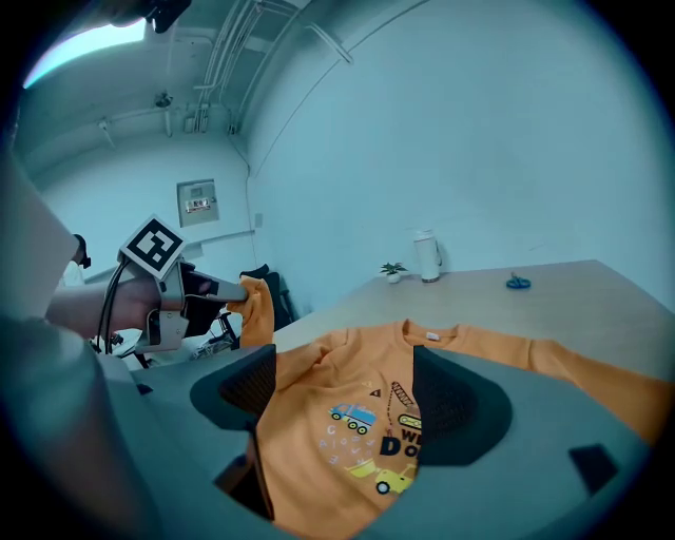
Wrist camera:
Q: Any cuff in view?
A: Yes
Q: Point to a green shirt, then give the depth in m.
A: Not found
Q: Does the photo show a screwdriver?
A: No
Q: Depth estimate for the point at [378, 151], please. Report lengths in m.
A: 0.647 m
